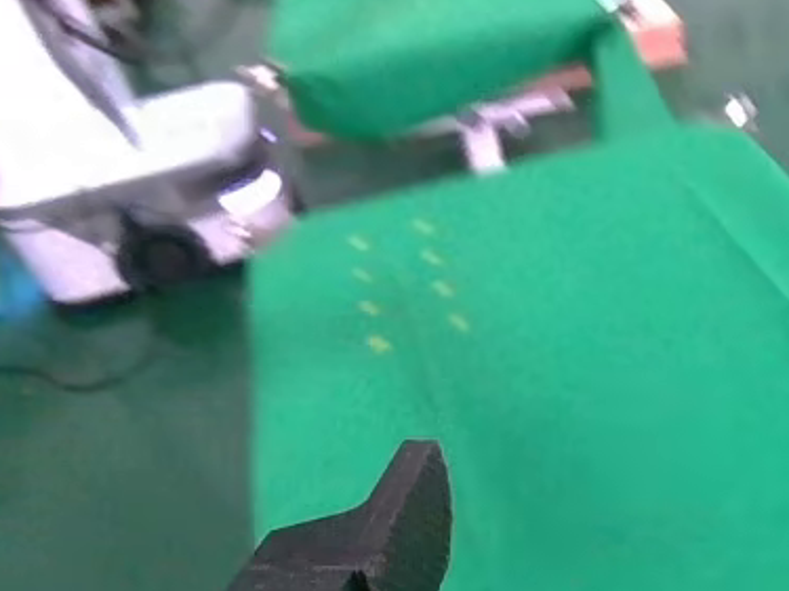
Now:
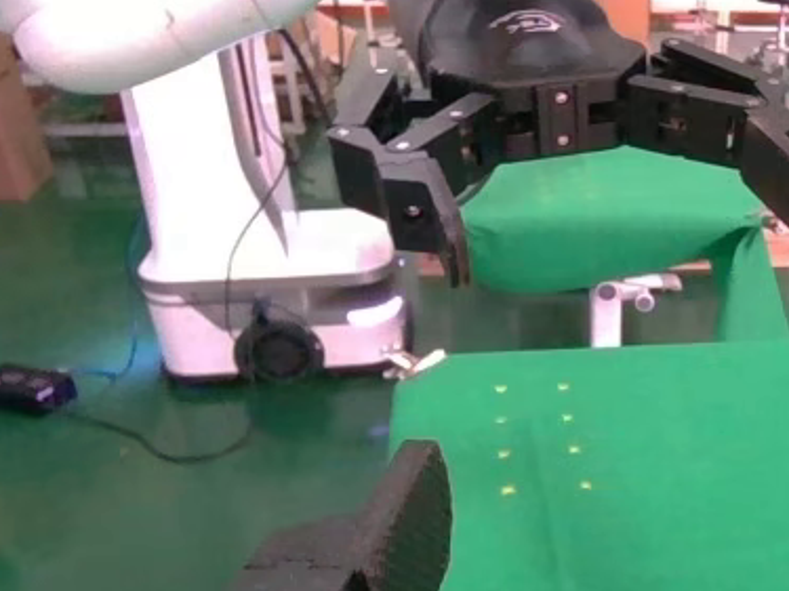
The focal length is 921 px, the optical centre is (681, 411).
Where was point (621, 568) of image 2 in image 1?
[506, 402]
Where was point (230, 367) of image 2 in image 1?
[115, 282]
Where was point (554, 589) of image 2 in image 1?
[439, 437]
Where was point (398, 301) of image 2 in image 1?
[274, 177]
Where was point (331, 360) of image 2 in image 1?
[220, 254]
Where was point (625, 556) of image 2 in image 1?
[509, 388]
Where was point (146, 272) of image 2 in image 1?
out of view
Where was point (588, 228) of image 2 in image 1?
[437, 53]
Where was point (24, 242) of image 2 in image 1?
out of view
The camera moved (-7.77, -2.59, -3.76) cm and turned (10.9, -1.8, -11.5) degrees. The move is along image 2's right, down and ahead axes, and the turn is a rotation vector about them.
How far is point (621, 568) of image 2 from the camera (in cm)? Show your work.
Same point in image 1: (506, 402)
Lens distortion: small
With the camera's turn undone = (506, 402) rotated by (-10.9, 1.8, 11.5) degrees = (521, 545)
Shift in x = 521 - 621 = -100 px
Pixels from centre = 521 - 681 = -160 px
Depth = (focal length × move right - pixels from centre × move ahead) / shift = (921 × (-7.77) - (-160) × (-3.76)) / (-100) = (-7156.17 - 601.6) / (-100) = -7757.77 / (-100) = 77.6 cm
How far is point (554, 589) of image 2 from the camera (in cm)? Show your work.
Same point in image 1: (439, 437)
Lens distortion: small
With the camera's turn undone = (439, 437) rotated by (-10.9, 1.8, 11.5) degrees = (447, 566)
Shift in x = 447 - 554 = -107 px
Pixels from centre = 447 - 681 = -234 px
Depth = (focal length × move right - pixels from centre × move ahead) / shift = (921 × (-7.77) - (-234) × (-3.76)) / (-107) = (-7156.17 - 879.84) / (-107) = -8036.01 / (-107) = 75.1 cm
